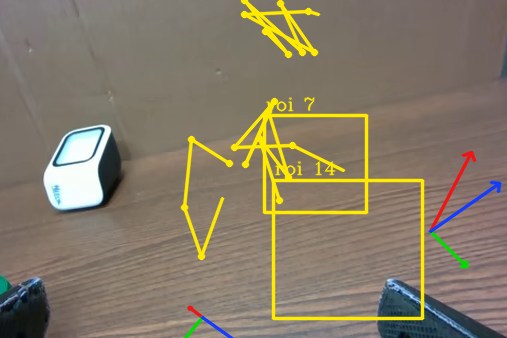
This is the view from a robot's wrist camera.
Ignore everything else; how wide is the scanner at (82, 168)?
around 11.9 cm
